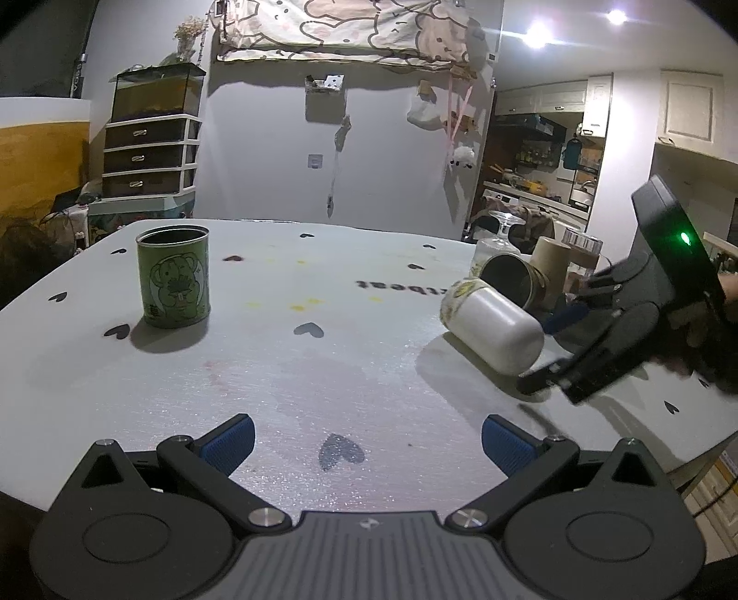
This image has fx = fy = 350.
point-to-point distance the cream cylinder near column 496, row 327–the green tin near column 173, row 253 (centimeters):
28
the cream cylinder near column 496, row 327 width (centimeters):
6
